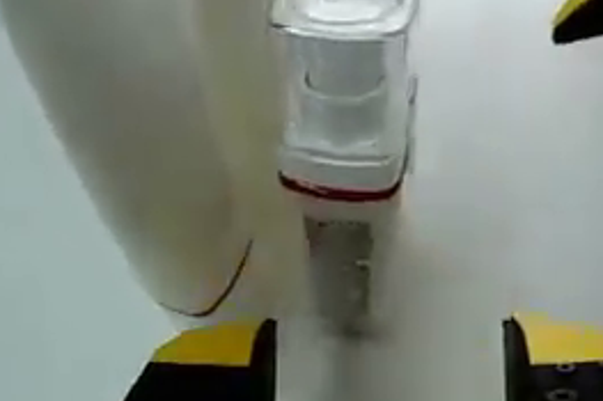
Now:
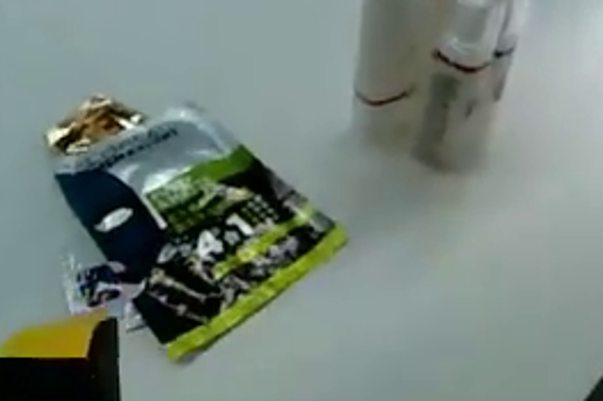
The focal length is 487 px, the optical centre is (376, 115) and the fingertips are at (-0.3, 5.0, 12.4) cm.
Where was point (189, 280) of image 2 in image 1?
out of view
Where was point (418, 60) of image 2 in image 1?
[249, 201]
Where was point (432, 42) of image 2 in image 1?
[269, 159]
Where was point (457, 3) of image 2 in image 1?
[287, 40]
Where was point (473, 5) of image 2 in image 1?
[333, 33]
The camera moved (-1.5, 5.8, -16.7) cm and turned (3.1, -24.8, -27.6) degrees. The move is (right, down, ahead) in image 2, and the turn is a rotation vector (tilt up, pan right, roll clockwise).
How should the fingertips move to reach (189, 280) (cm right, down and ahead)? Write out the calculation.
Match in image 1: out of view, so can't triangulate
Estimated depth ≈ 22.6 cm
Right of the camera ≈ -9.6 cm
Down from the camera ≈ 8.4 cm
Offset = (right, down, depth) - fingertips = (-9.6, 8.4, 22.6) - (-0.3, 5.0, 12.4) = (-9.3, 3.4, 10.2) cm
Would the fingertips close on that exact spot? no
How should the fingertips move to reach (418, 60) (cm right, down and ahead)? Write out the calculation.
Match in image 1: (249, 201)
Lens distortion: small
Without the rotation = (249, 201) rotated by (-3.1, 24.8, 27.6) degrees = (424, 207)
Parallax in y = 207 - 60 = 147 px
Pixels from centre = 207 - 115 = 92 px
Depth = (focal length * move down - pixels from centre * move ahead) / parallax = (487 * 5.8 - 92 * (-16.7)) / 147 = (2824.6 - (-1536.4)) / 147 = 4361 / 147 = 29.7 cm
Right of the camera = (x - centre x) * depth / focal length = (418 - 376) * 29.7 / 487 = 2.6 cm
Down from the camera = (y - centre y) * depth / focal length = (60 - 115) * 29.7 / 487 = -3.4 cm
Offset = (right, down, depth) - fingertips = (2.6, -3.4, 29.7) - (-0.3, 5.0, 12.4) = (2.9, -8.4, 17.3) cm
Would the fingertips close on that exact spot? no
